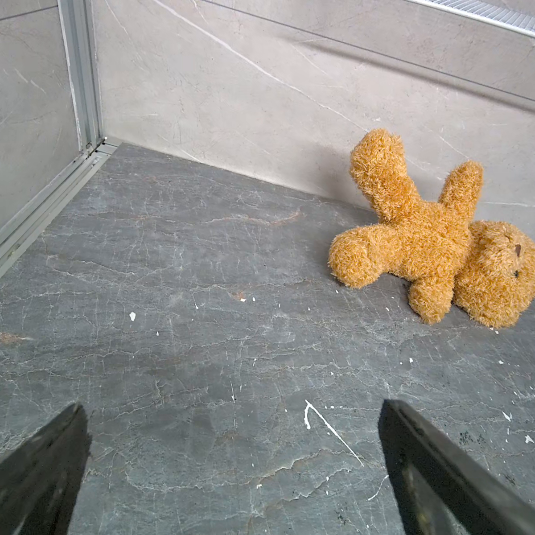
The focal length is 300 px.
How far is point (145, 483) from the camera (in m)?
0.230
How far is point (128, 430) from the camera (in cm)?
25.1
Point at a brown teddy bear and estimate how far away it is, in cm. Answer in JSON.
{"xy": [476, 262], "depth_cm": 39.6}
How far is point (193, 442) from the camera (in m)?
0.254
